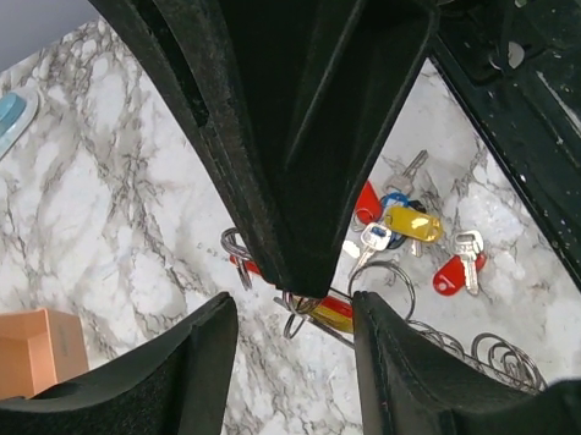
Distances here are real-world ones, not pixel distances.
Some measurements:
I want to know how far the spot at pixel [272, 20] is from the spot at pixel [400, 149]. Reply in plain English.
The estimated distance from the spot at pixel [400, 149] to the spot at pixel [272, 20] is 339 mm.

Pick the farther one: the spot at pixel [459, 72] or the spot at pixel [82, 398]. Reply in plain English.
As for the spot at pixel [459, 72] and the spot at pixel [82, 398], the farther away is the spot at pixel [459, 72].

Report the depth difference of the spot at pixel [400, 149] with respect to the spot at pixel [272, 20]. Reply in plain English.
The difference in camera distance, the spot at pixel [400, 149] minus the spot at pixel [272, 20], is 322 mm.

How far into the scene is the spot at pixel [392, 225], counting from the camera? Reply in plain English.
The depth of the spot at pixel [392, 225] is 396 mm.

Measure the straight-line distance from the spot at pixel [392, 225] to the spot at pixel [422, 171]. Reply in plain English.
The direct distance between the spot at pixel [392, 225] and the spot at pixel [422, 171] works out to 59 mm.

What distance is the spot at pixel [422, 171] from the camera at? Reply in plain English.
Along the camera's viewing axis, the spot at pixel [422, 171] is 416 mm out.

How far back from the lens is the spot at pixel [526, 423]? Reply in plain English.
Looking through the camera, the spot at pixel [526, 423] is about 39 mm away.

